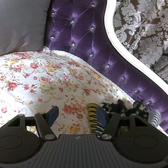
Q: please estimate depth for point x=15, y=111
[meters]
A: 0.140 meters.
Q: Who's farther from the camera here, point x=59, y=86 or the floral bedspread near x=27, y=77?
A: Point x=59, y=86.
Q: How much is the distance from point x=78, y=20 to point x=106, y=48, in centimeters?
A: 17.1 centimeters.
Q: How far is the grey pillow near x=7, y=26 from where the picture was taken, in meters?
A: 0.154 meters.
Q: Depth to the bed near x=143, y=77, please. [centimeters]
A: 38.2 centimeters.
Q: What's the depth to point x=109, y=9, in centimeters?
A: 33.5 centimeters.
